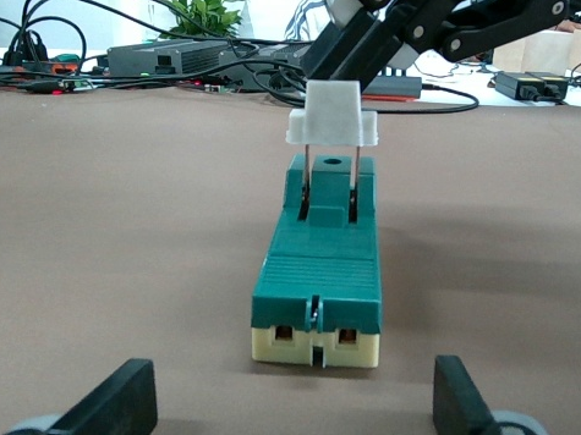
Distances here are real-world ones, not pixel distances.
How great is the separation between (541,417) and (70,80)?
72.2cm

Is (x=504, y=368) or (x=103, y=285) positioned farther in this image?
(x=103, y=285)

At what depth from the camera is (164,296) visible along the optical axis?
21.1 cm

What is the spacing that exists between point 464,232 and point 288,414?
0.161m

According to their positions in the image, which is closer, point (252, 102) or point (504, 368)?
point (504, 368)

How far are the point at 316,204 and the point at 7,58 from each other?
783 mm

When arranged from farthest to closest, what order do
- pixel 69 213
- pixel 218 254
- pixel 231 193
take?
pixel 231 193
pixel 69 213
pixel 218 254

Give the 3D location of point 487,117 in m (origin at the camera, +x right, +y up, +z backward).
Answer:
(0.235, 0.119, -0.543)

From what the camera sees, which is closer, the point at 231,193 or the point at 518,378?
the point at 518,378

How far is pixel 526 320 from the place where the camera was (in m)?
0.186

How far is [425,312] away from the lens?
0.639ft

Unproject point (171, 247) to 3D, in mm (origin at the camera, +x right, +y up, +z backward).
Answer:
(-61, -15, -252)

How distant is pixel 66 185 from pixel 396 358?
0.267 m

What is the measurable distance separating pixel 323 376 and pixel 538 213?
20.0 centimetres

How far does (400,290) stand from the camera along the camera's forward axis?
0.689ft

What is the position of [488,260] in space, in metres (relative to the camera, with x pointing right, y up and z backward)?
(0.100, -0.022, -0.233)

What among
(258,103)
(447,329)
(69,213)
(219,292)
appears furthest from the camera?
(258,103)

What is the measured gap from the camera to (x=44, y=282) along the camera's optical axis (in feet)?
0.732

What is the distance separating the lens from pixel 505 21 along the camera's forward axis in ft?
0.713

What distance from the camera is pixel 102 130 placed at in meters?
0.484

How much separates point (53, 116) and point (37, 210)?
287mm

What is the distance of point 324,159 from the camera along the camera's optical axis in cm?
23.0

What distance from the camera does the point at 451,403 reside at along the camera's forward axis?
4.99 inches
